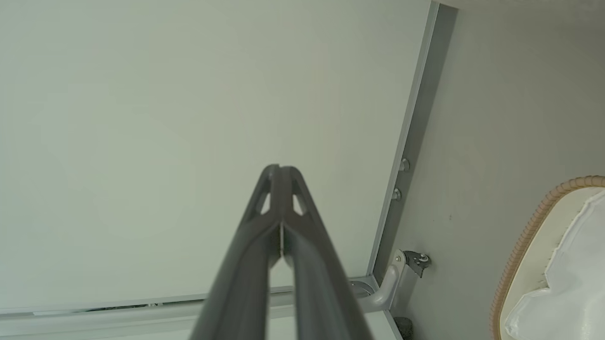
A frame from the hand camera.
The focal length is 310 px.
measured depth of point [13, 124] (cm):
50.8
distance between point [430, 209] and point [288, 26] (cm):
52.4
farther one between point [430, 209] and point [18, 28]:
point [430, 209]
point [188, 77] distance from lens (cm):
54.6
point [288, 26] depth estimate (cm):
55.1
point [331, 25] distance to camera (cm):
57.6
depth reading for point [259, 131] (cm):
64.2
